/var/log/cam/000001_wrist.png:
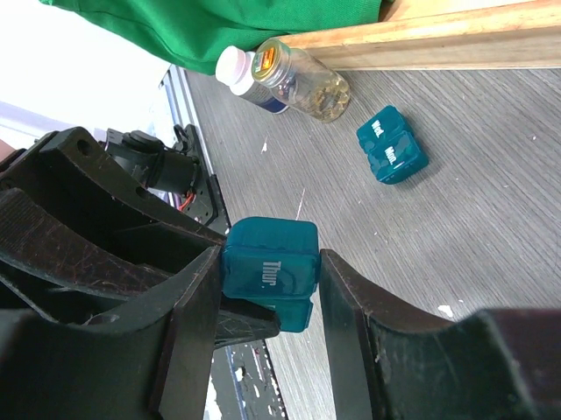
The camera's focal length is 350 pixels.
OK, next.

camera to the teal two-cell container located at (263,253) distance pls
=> 13.5 cm.
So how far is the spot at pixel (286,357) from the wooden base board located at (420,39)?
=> 30.5 cm.
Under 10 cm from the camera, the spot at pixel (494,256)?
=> No.
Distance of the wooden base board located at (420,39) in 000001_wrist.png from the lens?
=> 24.5 cm.
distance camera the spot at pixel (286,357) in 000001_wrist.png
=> 34.8 cm.
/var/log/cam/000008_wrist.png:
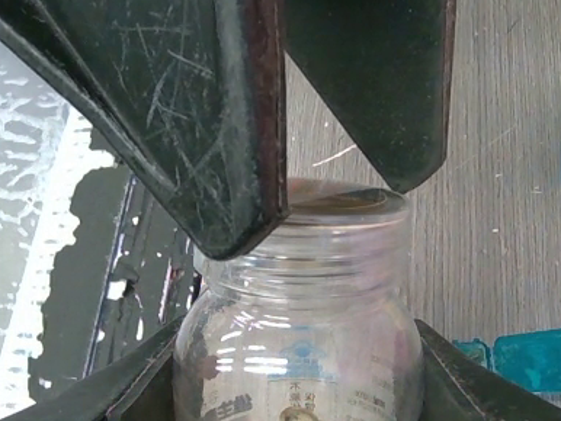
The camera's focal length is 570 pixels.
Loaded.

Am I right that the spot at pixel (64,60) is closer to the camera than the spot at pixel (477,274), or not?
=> Yes.
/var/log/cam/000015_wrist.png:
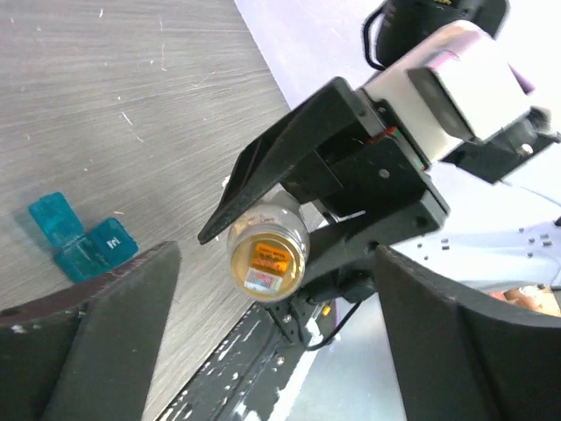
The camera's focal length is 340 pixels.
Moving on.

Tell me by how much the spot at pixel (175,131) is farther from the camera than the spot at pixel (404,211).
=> 23.9 cm.
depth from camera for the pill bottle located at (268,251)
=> 17.3 cm.
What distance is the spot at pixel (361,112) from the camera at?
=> 17.4 cm.
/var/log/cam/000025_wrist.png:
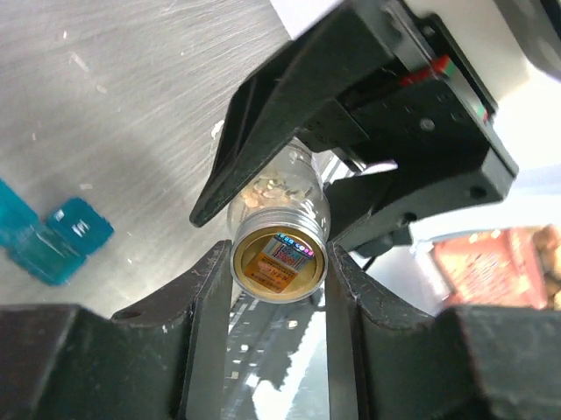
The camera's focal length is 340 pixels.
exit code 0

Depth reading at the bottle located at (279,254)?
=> 13.5 cm.
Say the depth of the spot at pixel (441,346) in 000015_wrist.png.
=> 8.9 cm.
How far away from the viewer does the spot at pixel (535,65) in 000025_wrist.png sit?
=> 11.5 cm.
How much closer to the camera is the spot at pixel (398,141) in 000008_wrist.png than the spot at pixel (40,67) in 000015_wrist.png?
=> 19.8 cm.
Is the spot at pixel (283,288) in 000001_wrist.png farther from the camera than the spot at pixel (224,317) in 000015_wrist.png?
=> No.
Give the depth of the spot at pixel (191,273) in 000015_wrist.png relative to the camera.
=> 38.1 cm.
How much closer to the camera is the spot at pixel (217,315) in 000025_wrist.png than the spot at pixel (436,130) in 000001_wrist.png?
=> 17.7 cm.
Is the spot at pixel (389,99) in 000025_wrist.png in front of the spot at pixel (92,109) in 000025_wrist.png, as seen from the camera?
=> Yes.
